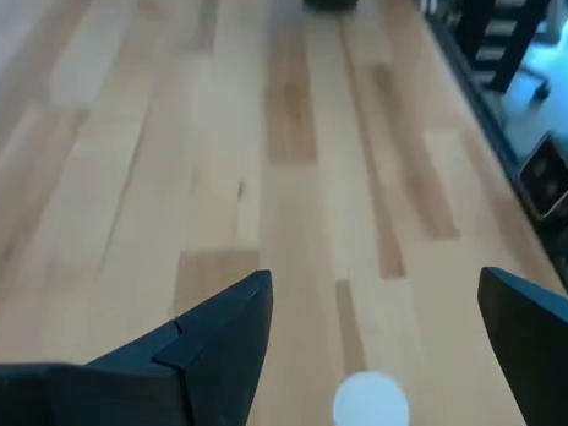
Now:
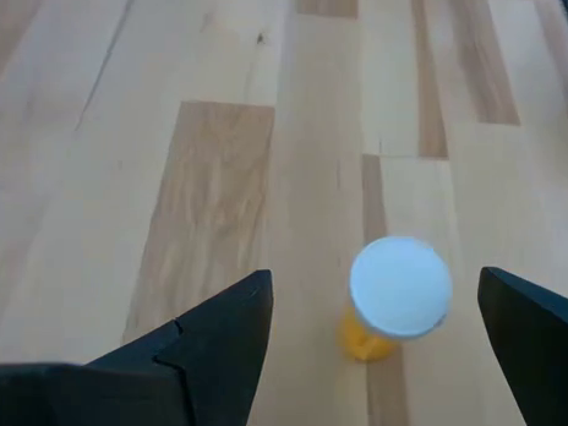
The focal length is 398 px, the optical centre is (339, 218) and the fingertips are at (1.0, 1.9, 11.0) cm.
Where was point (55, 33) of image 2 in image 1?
[70, 206]
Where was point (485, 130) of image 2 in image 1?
[432, 246]
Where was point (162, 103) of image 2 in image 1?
[163, 256]
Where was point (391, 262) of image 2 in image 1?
[364, 394]
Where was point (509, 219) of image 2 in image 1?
[462, 323]
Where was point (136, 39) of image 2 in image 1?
[137, 204]
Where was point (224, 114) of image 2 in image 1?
[216, 260]
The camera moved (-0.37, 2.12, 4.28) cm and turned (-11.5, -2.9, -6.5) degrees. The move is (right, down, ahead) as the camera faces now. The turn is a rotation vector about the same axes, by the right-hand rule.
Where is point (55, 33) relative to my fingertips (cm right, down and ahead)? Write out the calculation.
Same point in image 1: (70, 206)
Lens distortion: small
Without the rotation = (70, 206) rotated by (11.5, 2.9, 6.5) degrees = (98, 97)
Disparity in y = 97 - 33 = 64 px
Pixels from centre = 97 - 218 = -121 px
Depth = (focal length · move down - pixels from centre · move ahead) / disparity = (398 · 2.12 - (-121) · 4.28) / 64 = (843.76 - (-517.88)) / 64 = 1361.64 / 64 = 21.3 cm
Right of the camera ≈ -15.5 cm
Down from the camera ≈ -10.0 cm
Offset = (right, down, depth) - fingertips = (-15.5, -10.0, 21.3) - (1.0, 1.9, 11.0) = (-16.5, -11.9, 10.3) cm
Between the fingers? no
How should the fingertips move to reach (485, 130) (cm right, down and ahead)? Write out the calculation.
Same point in image 1: (432, 246)
Lens distortion: small
Without the rotation = (432, 246) rotated by (11.5, 2.9, 6.5) degrees = (455, 178)
Disparity in y = 178 - 130 = 48 px
Pixels from centre = 178 - 218 = -40 px
Depth = (focal length · move down - pixels from centre · move ahead) / disparity = (398 · 2.12 - (-40) · 4.28) / 48 = (843.76 - (-171.2)) / 48 = 1014.96 / 48 = 21.1 cm
Right of the camera = (x - centre x) · depth / focal length = (485 - 339) · 21.1 / 398 = 7.7 cm
Down from the camera = (y - centre y) · depth / focal length = (130 - 218) · 21.1 / 398 = -4.7 cm
Offset = (right, down, depth) - fingertips = (7.7, -4.7, 21.1) - (1.0, 1.9, 11.0) = (6.7, -6.6, 10.1) cm
Between the fingers? no
